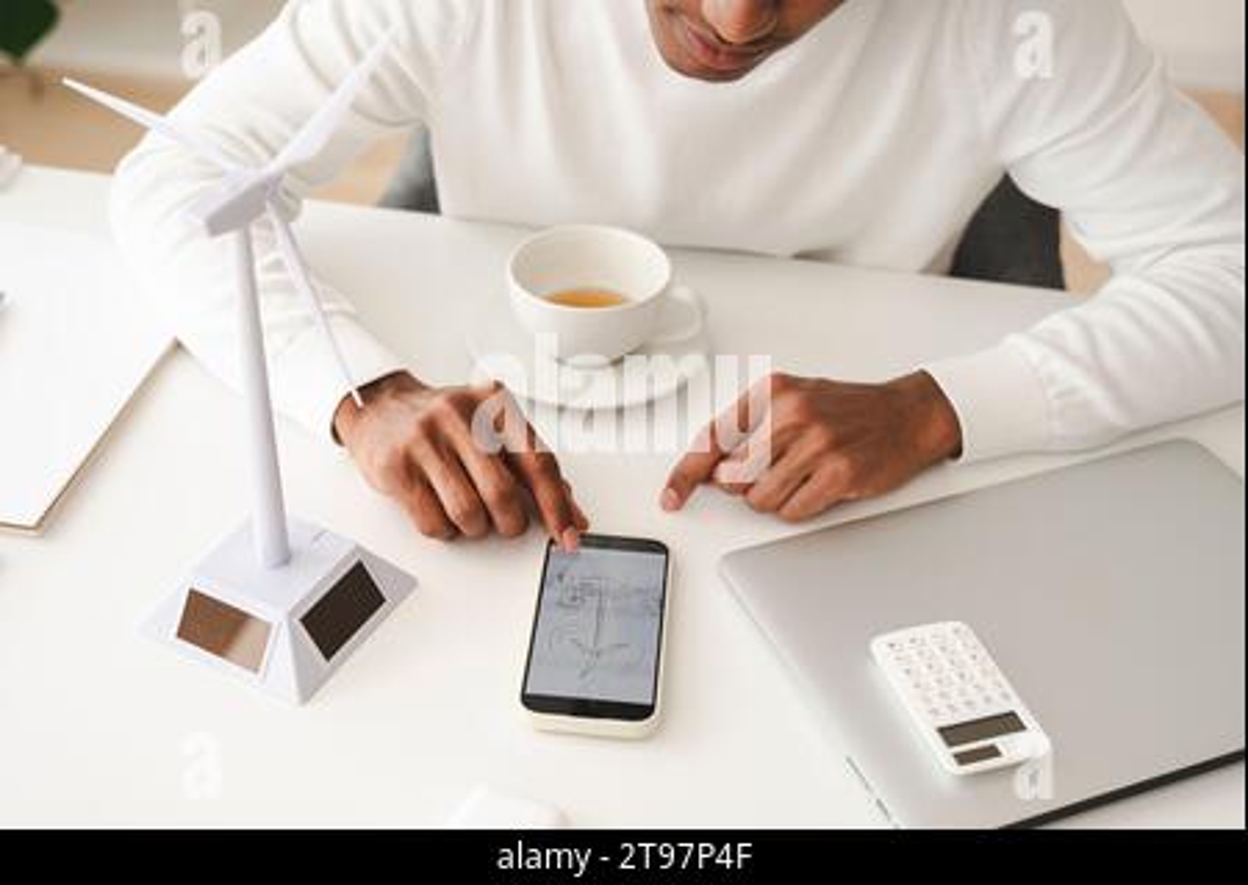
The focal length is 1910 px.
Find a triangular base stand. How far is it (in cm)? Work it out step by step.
Location: (281, 611)
Endpoints: (145, 631), (414, 586)
Size in the image = sqrt((414 - 145)^2 + (631 - 586)^2) = 273 px
Real size ≈ 15.3 cm
Distance = focal length * real size / size in the image = 1910 * 15.3 / 273 = 107.0 cm
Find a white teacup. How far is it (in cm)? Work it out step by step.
Location: (600, 273)
Endpoints: (508, 276), (700, 314)
Size in the image = sqrt((700 - 508)^2 + (314 - 276)^2) = 196 px
Real size ≈ 13.1 cm
Distance = focal length * real size / size in the image = 1910 * 13.1 / 196 = 127.7 cm
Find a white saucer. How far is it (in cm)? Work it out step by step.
Location: (569, 381)
Endpoints: (470, 350), (705, 370)
Size in the image = sqrt((705 - 470)^2 + (370 - 350)^2) = 236 px
Real size ≈ 15.6 cm
Distance = focal length * real size / size in the image = 1910 * 15.6 / 236 = 126.3 cm
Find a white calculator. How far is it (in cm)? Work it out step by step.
Location: (960, 700)
Endpoints: (894, 633), (1021, 761)
Size in the image = sqrt((1021 - 894)^2 + (761 - 633)^2) = 180 px
Real size ≈ 9.8 cm
Distance = focal length * real size / size in the image = 1910 * 9.8 / 180 = 104.0 cm
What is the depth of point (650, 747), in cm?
103.8
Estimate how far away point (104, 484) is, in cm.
116.5
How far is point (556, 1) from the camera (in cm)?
134.7
